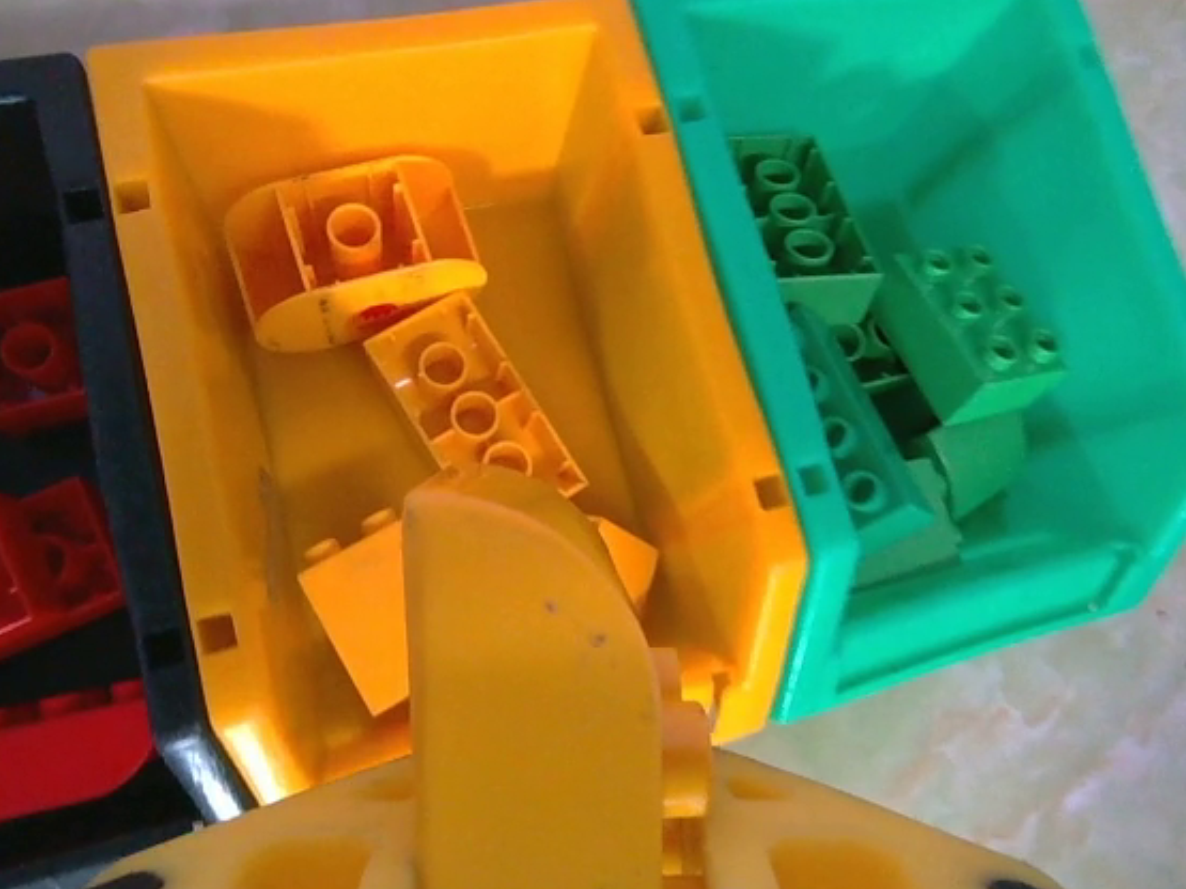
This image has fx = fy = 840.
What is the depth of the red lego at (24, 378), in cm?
20.9
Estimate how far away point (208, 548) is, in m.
0.157
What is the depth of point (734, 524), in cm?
18.5
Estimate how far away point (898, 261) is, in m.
0.238
